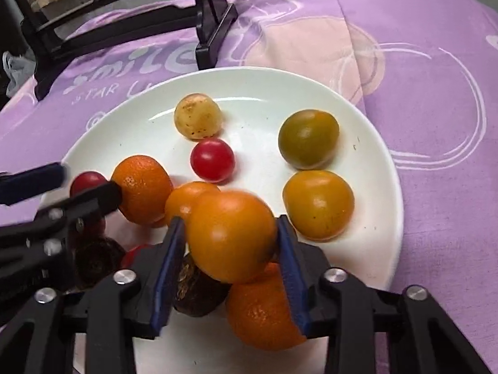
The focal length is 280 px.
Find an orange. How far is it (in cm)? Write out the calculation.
Location: (145, 182)
Opposite edges: (134, 155), (153, 223)
Span in pixels = sqrt((153 - 134)^2 + (223 - 155)^2) = 71 px
Actual span ≈ 4.5 cm
Distance from the camera = focal length * actual span / span in pixels = 280 * 4.5 / 71 = 17.7 cm
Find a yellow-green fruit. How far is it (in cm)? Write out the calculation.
Location: (309, 133)
Opposite edges: (278, 139), (337, 139)
Span in pixels = 337 - 278 = 59 px
Actual span ≈ 3.8 cm
Distance from the camera = focal length * actual span / span in pixels = 280 * 3.8 / 59 = 18.0 cm
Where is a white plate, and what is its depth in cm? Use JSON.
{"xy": [195, 369], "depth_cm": 11.5}
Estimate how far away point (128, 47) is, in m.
0.407
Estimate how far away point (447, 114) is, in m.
0.171
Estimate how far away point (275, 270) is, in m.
0.119
